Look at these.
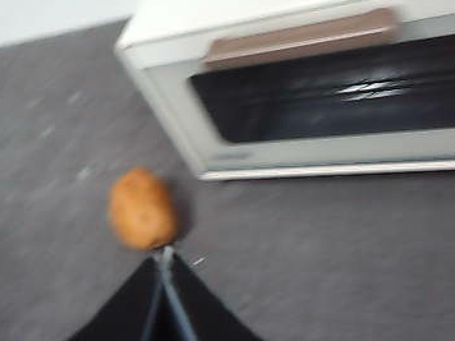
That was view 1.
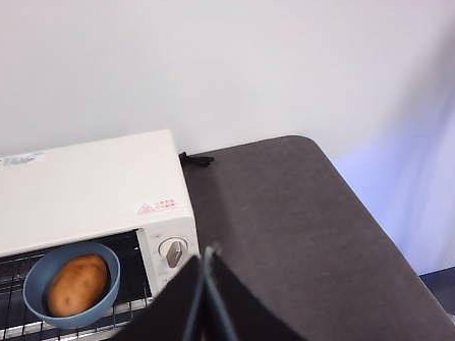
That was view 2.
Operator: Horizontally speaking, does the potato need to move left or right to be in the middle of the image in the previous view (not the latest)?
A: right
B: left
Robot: A
